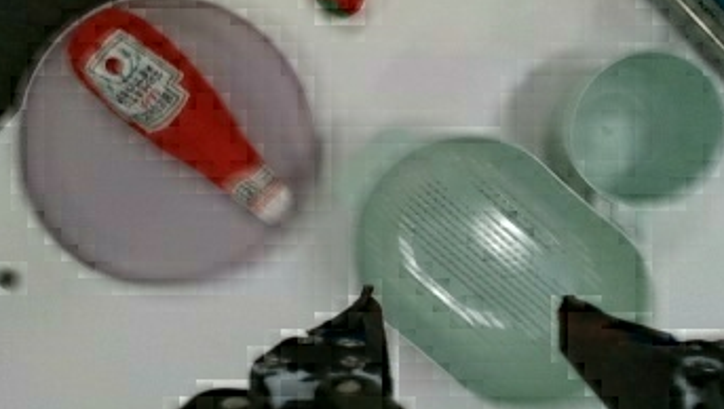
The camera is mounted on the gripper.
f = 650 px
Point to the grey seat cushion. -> grey seat cushion not found
